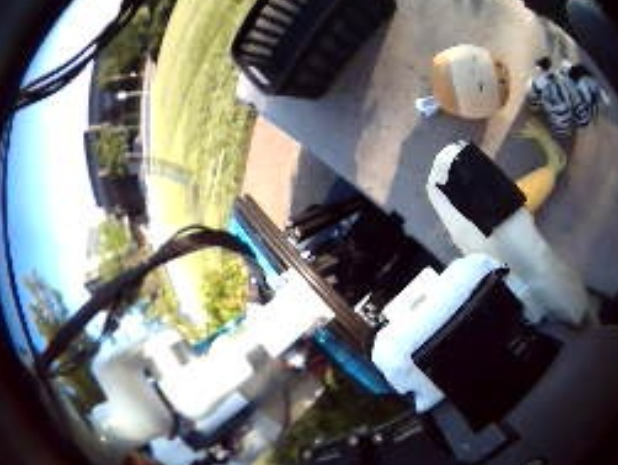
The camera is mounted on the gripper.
From where the picture was taken, the spot at pixel (296, 311) is about 37.2 cm away.
From where the picture was taken, the spot at pixel (409, 259) is about 48.5 cm away.
From where the picture was taken, the spot at pixel (254, 205) is about 47.1 cm away.
From where the picture was taken, the spot at pixel (316, 259) is about 60.4 cm away.
From where the picture was taken, the spot at pixel (331, 134) is about 42.7 cm away.
From where the picture was taken, the spot at pixel (427, 124) is about 27.2 cm away.
A straight line from the spot at pixel (296, 311) to the spot at pixel (244, 183) would be 172.9 cm long.
Measured from the camera, the spot at pixel (244, 183) is 184.4 cm away.
